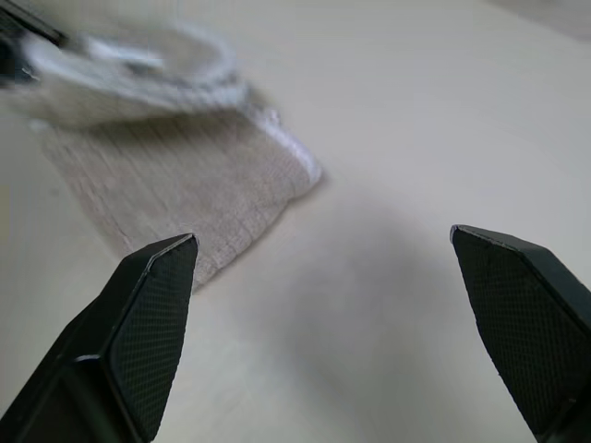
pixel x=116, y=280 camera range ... 69mm
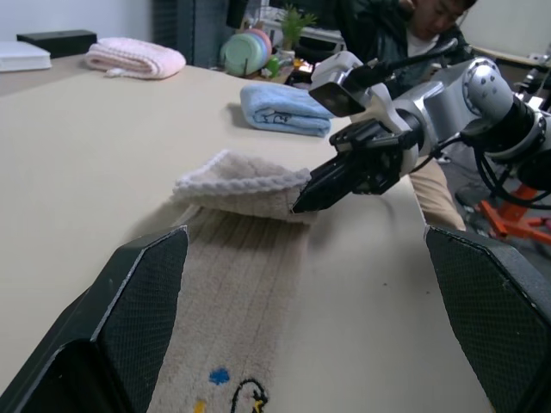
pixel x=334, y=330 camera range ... 228mm
